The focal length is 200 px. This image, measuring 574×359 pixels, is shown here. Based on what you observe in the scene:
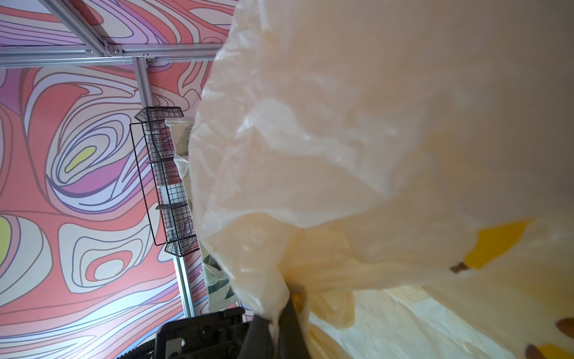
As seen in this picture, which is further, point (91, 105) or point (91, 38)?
point (91, 105)

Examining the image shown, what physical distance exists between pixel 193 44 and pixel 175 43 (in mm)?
52

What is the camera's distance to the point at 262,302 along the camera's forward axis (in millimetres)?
75

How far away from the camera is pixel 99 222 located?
2.007ft

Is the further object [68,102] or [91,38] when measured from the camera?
[68,102]

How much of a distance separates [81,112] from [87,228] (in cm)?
32.5

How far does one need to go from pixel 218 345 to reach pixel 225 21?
0.682m

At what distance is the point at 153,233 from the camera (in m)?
0.644

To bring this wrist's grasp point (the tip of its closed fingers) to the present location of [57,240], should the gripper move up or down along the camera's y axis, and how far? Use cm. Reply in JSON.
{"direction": "down", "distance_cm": 11.8}

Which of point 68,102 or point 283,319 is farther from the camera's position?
point 68,102

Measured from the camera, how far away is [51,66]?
22.36 inches

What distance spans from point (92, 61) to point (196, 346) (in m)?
0.774

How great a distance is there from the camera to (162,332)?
13.6cm

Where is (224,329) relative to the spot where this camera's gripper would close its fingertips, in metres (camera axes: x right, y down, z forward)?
(-0.038, 0.060, 0.062)

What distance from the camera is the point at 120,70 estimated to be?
61.3 cm

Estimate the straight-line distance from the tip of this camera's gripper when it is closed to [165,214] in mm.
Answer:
642

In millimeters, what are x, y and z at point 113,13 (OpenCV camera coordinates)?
(-393, -376, 485)

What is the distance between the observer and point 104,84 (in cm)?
60.4

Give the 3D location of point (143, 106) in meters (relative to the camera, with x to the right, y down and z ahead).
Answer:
(-0.399, -0.205, 0.607)

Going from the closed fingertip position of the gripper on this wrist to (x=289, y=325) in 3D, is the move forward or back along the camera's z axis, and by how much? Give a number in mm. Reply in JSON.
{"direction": "back", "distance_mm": 28}

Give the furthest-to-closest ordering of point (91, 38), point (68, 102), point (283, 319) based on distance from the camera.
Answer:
point (68, 102) → point (91, 38) → point (283, 319)

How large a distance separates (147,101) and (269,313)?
2.360 ft

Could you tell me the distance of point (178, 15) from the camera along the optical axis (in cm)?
52.2

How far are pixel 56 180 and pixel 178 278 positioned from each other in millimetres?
445

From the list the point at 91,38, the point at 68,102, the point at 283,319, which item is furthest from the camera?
the point at 68,102

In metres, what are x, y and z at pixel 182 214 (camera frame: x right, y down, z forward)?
(-0.302, 0.110, 0.652)

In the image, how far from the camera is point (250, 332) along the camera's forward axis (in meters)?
0.064
